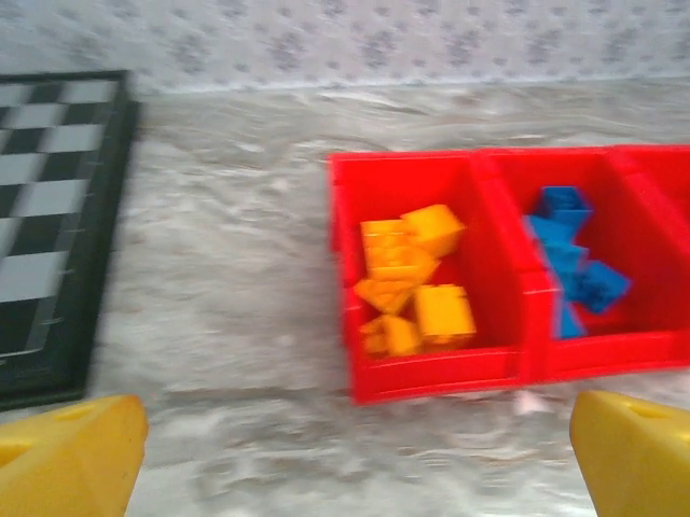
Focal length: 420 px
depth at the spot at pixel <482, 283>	314 mm
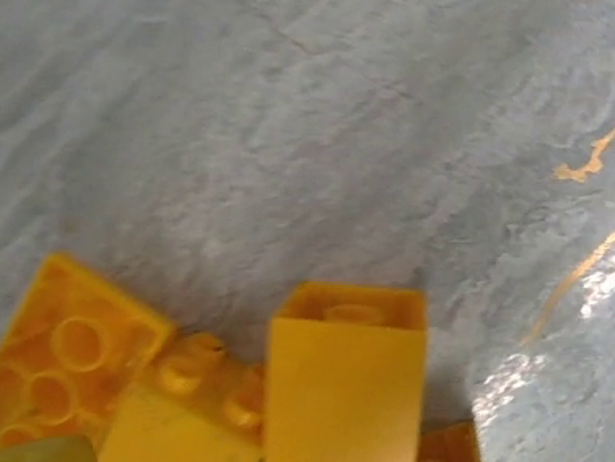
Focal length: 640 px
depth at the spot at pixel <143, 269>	166 mm
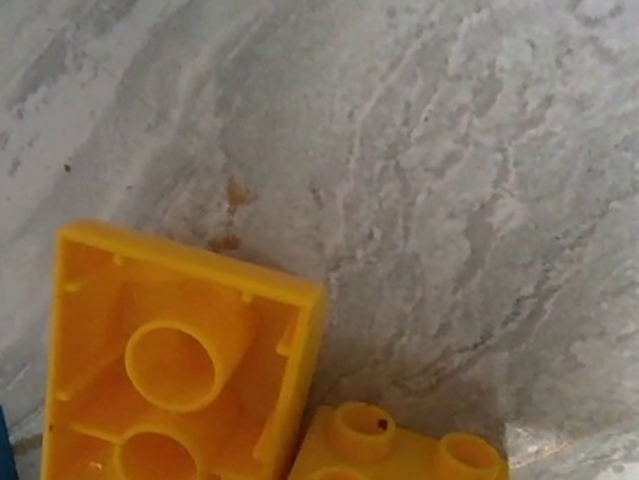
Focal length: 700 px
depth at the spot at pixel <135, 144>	103 mm
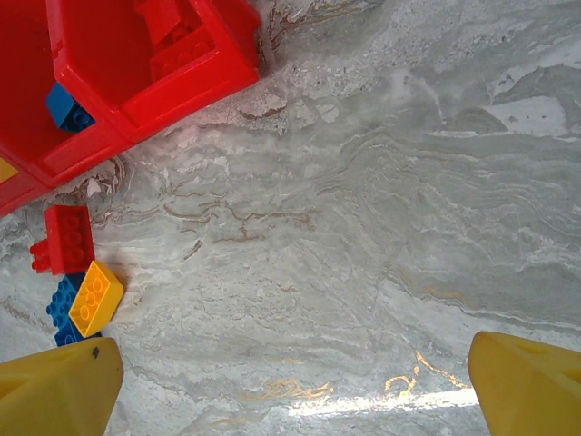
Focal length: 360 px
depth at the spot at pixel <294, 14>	243 mm
